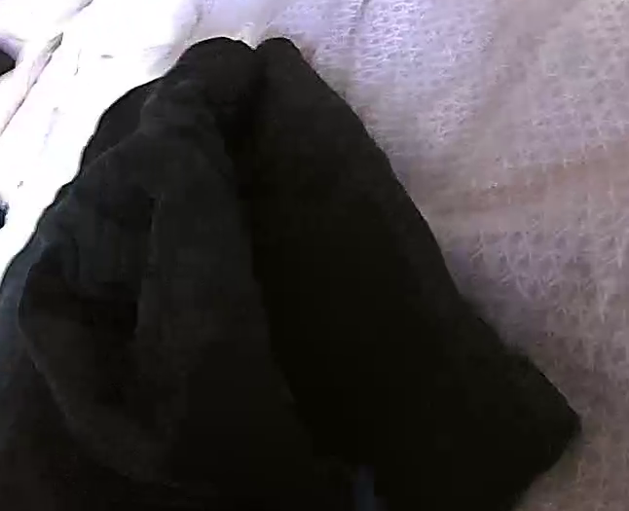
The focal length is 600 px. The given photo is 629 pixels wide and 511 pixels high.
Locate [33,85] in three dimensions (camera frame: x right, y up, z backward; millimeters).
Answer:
(-538, 345, -1040)

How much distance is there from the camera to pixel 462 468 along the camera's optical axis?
0.101 meters

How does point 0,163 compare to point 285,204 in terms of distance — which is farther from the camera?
point 0,163

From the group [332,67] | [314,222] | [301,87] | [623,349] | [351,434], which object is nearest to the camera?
[623,349]

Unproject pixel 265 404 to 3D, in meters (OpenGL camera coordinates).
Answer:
(-0.009, -0.028, -0.111)

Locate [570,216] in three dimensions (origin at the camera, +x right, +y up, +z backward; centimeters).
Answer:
(5.3, 0.9, -11.6)

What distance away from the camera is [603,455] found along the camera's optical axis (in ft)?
0.294

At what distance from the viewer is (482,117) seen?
0.527 feet

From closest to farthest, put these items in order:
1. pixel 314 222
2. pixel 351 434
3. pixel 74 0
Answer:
1. pixel 351 434
2. pixel 314 222
3. pixel 74 0

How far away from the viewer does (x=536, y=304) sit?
0.112 meters

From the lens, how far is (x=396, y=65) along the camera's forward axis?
201mm

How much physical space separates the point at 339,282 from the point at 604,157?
0.216ft

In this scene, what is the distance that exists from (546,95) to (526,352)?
7.3 centimetres

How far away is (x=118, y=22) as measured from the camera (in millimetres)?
532

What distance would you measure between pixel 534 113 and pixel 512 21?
0.136ft

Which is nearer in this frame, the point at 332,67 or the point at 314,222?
the point at 314,222

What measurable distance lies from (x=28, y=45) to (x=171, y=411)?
1.128 m

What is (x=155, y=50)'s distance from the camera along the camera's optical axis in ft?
1.404

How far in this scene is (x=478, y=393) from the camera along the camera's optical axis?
103 millimetres

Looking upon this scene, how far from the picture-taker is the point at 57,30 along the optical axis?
1000 mm

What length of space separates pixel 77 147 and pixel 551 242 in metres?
0.439

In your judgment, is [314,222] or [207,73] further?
[207,73]

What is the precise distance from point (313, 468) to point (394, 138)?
0.112 m
